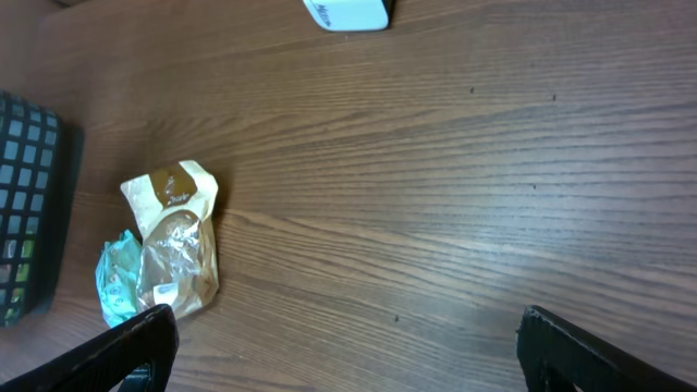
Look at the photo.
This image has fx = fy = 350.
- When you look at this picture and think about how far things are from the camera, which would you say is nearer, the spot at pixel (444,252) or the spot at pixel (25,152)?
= spot at pixel (444,252)
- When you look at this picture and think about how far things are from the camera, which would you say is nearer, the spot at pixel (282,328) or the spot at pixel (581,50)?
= spot at pixel (581,50)
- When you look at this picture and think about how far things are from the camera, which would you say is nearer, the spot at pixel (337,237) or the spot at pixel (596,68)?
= spot at pixel (596,68)
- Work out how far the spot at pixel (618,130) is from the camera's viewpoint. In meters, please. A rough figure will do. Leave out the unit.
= 0.27
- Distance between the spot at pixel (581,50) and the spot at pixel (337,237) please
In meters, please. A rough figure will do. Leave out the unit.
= 0.27
